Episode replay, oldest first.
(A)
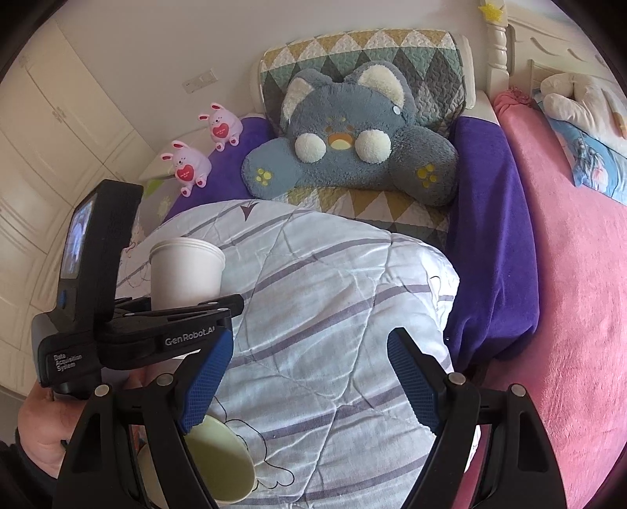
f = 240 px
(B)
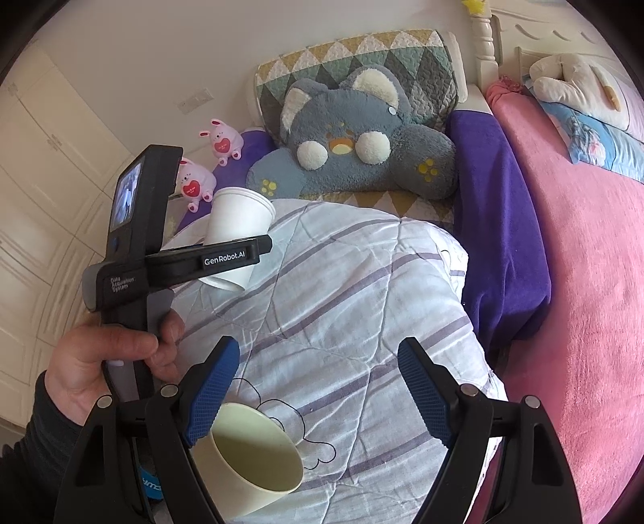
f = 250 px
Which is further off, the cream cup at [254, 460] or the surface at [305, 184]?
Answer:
The surface at [305, 184]
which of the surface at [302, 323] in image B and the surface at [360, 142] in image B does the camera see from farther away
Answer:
The surface at [360, 142] in image B
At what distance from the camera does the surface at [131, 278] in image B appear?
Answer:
11.7 cm
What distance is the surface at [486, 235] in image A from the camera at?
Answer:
30.7 cm
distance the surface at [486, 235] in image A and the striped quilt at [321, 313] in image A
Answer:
31.0 cm
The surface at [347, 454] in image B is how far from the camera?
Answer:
14.6 cm
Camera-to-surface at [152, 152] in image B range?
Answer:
12.8 cm
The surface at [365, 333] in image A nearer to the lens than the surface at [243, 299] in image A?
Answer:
Yes
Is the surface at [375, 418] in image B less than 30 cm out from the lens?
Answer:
Yes
